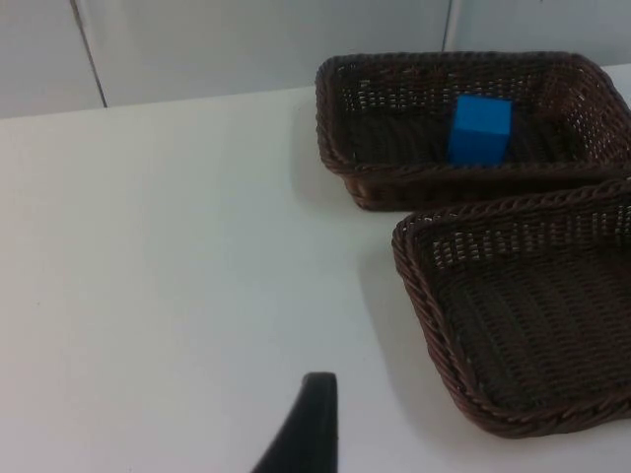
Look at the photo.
- pixel (380, 449) range from camera (centimeters): 41.9
- real distance pixel (445, 229) to pixel (38, 222) (centimeters): 37.0
- distance camera to pixel (38, 222) (centimeters): 56.7
- distance pixel (208, 171) to pixel (461, 156) (centimeters): 25.2
